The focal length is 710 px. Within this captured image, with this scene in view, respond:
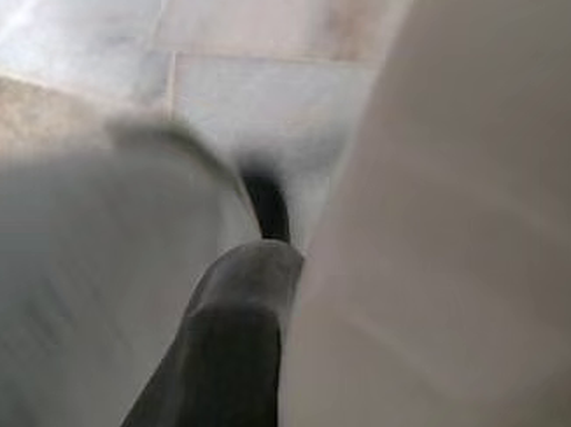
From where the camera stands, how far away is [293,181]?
64.3 cm

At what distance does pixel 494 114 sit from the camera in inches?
2.77

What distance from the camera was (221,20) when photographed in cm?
63.2

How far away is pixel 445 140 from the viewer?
0.074 metres

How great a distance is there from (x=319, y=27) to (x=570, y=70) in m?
0.579

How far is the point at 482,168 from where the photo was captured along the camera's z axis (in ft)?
0.240

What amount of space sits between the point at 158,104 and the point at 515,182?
1.975 feet

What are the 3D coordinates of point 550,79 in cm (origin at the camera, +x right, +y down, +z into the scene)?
(2.5, -1.3, 6.7)

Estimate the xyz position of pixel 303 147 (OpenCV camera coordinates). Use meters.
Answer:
(0.016, -0.059, 0.643)

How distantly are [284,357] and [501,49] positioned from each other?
3.6 cm

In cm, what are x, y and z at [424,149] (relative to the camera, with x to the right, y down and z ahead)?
(1.5, -0.7, 7.6)

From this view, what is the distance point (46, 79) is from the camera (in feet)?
2.168

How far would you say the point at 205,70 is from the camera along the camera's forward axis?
64.1 cm

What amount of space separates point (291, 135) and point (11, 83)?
271 mm

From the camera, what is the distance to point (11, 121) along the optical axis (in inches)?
26.48

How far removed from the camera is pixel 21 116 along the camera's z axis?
0.670 meters
